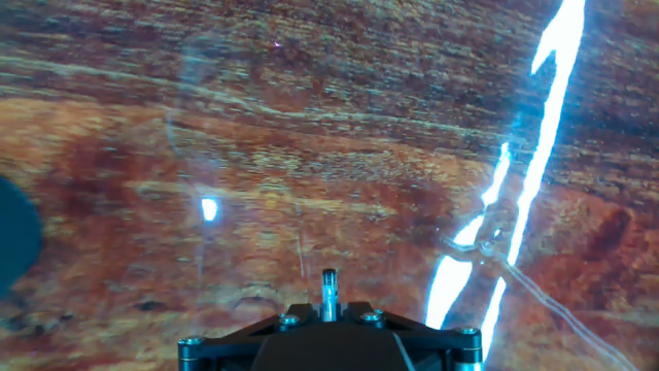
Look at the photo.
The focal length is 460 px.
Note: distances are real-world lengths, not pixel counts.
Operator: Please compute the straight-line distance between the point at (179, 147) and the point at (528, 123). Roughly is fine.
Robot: About 28 centimetres
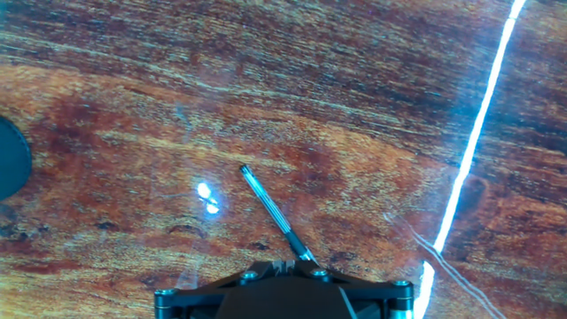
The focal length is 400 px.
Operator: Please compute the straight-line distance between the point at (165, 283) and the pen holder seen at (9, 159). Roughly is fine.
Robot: About 18 centimetres
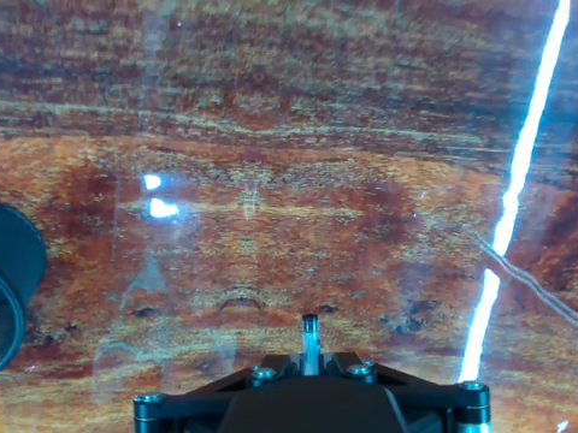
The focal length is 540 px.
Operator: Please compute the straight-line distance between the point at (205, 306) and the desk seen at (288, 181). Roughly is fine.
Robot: About 13 centimetres
